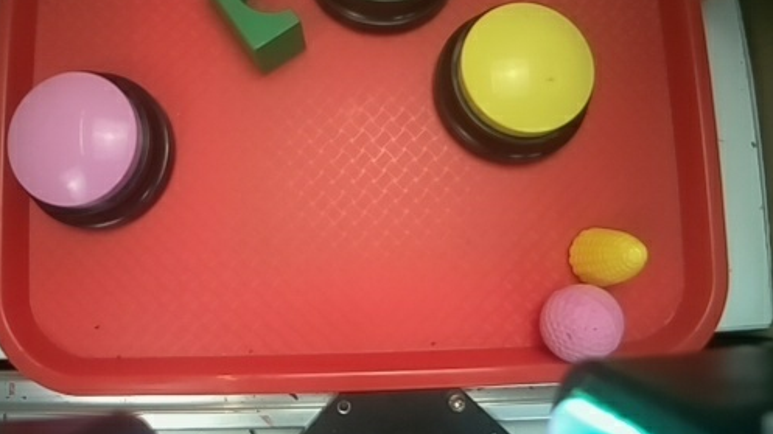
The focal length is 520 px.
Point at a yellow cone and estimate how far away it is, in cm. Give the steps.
Position in the image: (608, 257)
Opposite edges: (570, 248), (644, 267)
Size in the image = √((644 - 570)² + (267 - 248)²) = 76 px
Physical size ≈ 3.9 cm
Distance = focal length · physical size / size in the image = 520 · 3.9 / 76 = 26.7 cm
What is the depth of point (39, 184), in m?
0.250
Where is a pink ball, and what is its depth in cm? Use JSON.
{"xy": [580, 322], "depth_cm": 24.9}
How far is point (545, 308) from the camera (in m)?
0.263
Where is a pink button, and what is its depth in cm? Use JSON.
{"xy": [73, 140], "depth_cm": 25.0}
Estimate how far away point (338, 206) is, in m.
0.287
